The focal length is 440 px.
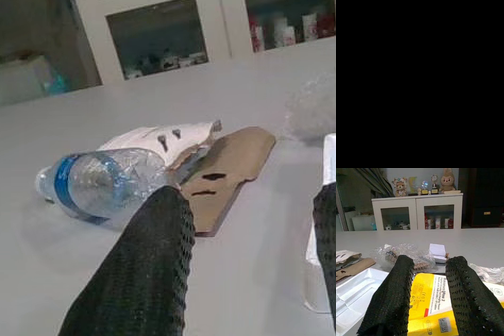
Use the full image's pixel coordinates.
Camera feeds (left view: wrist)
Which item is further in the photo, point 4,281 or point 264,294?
point 4,281

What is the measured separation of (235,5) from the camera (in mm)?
1122

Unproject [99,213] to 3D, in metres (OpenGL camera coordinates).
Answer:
(-0.051, -0.035, -0.336)

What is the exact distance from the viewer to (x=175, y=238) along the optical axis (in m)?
0.08

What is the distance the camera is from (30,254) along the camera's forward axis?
335 millimetres

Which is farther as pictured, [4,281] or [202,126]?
[202,126]

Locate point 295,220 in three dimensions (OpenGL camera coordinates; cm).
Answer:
(8.6, -3.5, -28.0)

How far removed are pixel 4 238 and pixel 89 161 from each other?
99 mm

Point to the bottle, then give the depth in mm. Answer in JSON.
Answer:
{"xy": [96, 182], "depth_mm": 335}

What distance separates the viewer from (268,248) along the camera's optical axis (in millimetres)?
261

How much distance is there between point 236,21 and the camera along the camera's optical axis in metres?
1.14

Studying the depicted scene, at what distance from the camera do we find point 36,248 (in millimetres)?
341

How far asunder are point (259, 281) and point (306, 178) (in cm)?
12.0

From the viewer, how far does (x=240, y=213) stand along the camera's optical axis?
30.9 cm

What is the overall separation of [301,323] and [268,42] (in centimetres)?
112.9

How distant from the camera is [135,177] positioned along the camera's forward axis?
1.050ft

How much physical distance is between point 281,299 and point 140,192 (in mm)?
137
